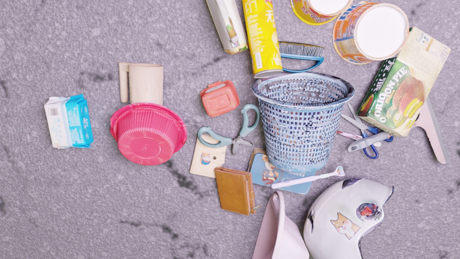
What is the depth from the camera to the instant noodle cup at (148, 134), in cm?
81.6
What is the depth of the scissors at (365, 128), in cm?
87.2
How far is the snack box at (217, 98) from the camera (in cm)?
82.4
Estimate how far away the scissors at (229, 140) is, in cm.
83.6
